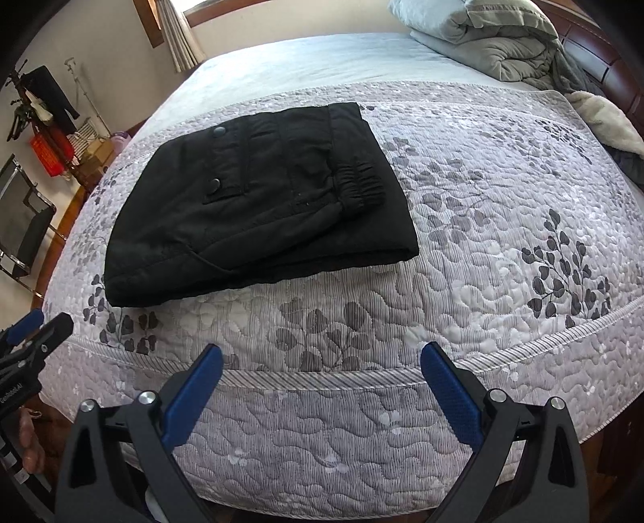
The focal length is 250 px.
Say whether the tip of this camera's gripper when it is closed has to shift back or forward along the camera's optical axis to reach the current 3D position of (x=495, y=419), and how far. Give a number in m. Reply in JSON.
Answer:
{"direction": "back", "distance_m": 0.077}

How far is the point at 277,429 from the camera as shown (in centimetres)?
17.7

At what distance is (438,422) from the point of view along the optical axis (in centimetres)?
16.2

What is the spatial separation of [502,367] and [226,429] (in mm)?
259

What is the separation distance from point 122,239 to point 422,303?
0.313 meters

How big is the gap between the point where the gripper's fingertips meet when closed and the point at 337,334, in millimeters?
85

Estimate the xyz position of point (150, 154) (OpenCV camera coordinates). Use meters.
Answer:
(-0.423, -0.294, 0.448)

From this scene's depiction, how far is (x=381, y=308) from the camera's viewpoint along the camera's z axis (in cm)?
21.5

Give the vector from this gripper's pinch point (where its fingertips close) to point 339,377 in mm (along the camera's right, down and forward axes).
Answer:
(13, 51, 66)

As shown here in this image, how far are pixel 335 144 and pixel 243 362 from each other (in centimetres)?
21.6

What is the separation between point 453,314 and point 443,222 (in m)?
0.101

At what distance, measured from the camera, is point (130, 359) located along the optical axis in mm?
216

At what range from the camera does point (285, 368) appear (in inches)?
8.00

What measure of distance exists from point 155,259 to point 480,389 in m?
0.244

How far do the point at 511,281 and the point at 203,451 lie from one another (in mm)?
346

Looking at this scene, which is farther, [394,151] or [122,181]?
[122,181]

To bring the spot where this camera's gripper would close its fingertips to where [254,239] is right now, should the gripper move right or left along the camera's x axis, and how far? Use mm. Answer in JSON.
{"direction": "left", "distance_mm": 52}

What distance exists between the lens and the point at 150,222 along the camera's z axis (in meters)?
0.206

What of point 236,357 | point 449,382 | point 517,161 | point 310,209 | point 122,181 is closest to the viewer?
point 449,382

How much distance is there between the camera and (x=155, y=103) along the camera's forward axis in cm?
145.9

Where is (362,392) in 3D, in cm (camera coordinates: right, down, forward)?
(3.4, 9.8, 18.6)

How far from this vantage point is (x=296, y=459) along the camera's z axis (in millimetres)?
162

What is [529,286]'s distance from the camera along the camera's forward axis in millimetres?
195

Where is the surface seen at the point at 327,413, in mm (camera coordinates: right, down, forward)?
(5, 115, 180)

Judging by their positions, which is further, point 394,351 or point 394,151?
point 394,151

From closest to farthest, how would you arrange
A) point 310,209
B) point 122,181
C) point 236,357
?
point 310,209, point 236,357, point 122,181
